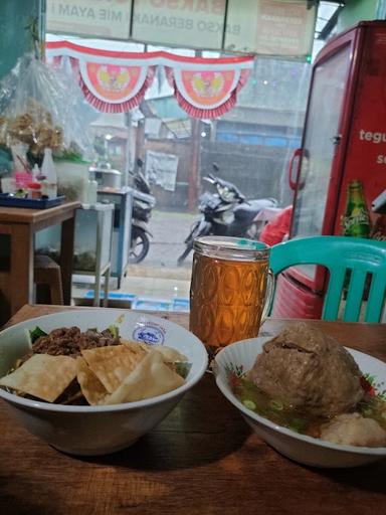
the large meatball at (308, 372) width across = 10.7 centimeters
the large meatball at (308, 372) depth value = 58.4 centimeters
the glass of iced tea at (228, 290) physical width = 9.4 centimeters
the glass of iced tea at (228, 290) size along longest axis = 14.1 centimeters
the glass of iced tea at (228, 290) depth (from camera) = 68.8 centimeters
